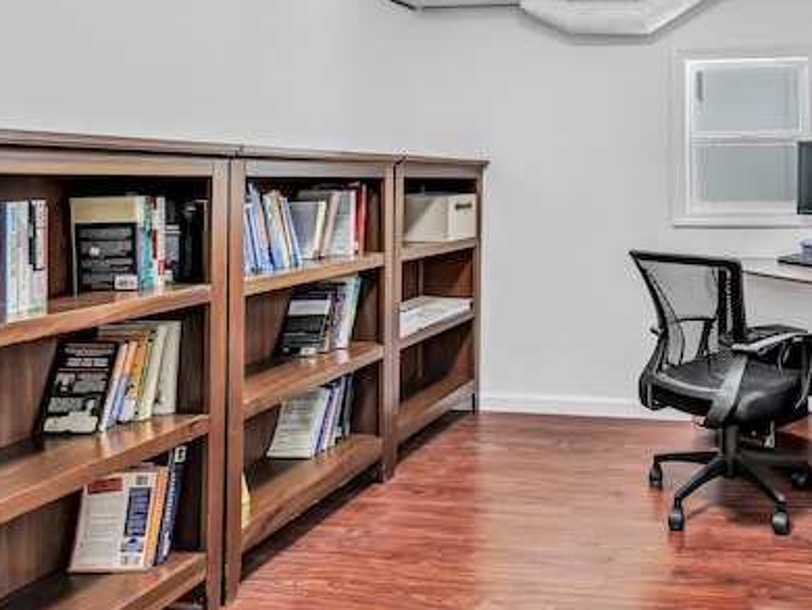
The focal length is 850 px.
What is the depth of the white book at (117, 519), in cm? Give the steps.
Endpoints: (117, 471), (117, 573)
Actual span ≈ 26.7 cm
Span in the image = 573 − 471 = 102 px
Distance from the camera = focal length × actual span ÷ span in the image = 850 × 26.7 ÷ 102 = 222.5 cm
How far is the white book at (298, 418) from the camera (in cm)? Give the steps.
Endpoints: (317, 387), (303, 459)
Actual span ≈ 27.8 cm
Span in the image = √((317 − 303)² + (459 − 387)²) = 73 px
Distance from the camera = focal length × actual span ÷ span in the image = 850 × 27.8 ÷ 73 = 323.7 cm
